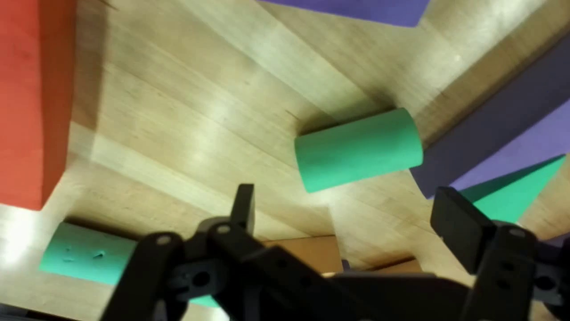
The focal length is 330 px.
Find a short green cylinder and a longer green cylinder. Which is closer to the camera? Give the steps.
Short green cylinder: at (358, 149), depth ≈ 19.7 cm
Longer green cylinder: at (88, 252), depth ≈ 25.6 cm
Compare the depths: 19.7 < 25.6
Closer to the camera: short green cylinder
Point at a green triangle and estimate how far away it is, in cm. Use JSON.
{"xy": [520, 191], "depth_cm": 22.3}
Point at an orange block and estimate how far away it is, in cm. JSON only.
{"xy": [307, 252], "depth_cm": 29.7}
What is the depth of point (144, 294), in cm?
8.3
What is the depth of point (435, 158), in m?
0.229
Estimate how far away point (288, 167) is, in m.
0.249
